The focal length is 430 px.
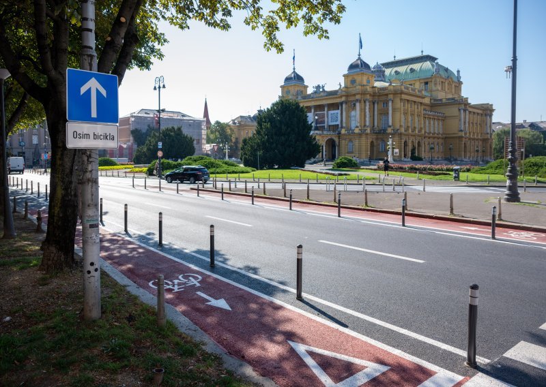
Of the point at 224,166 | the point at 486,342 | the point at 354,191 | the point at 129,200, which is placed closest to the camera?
the point at 486,342

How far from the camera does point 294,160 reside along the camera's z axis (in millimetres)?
64875

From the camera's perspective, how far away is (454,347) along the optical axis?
554 centimetres

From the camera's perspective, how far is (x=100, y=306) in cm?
607

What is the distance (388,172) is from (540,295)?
162 feet

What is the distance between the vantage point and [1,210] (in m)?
15.0

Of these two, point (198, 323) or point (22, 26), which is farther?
point (22, 26)

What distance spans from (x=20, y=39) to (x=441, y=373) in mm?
17080

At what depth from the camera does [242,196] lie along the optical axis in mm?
27547

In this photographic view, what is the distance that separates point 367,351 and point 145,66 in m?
16.5

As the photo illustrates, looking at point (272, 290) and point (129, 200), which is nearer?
point (272, 290)

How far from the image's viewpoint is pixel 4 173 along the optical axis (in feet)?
45.0

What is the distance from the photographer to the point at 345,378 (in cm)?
479

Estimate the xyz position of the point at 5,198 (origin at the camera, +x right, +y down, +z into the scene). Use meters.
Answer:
(-8.07, 0.15, 13.05)

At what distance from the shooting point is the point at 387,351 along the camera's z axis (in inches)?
215

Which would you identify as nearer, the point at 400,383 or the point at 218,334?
the point at 400,383

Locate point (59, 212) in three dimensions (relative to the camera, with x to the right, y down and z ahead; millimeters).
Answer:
(-4098, 374, 8320)

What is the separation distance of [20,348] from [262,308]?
338 centimetres

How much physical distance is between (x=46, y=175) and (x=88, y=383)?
6804 centimetres

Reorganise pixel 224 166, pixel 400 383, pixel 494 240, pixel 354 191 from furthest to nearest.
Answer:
pixel 224 166 > pixel 354 191 > pixel 494 240 > pixel 400 383

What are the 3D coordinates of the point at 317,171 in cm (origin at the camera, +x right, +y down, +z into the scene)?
(580, -288, 5622)

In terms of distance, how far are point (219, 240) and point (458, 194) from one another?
19.4 metres

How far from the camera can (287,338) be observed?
583 cm
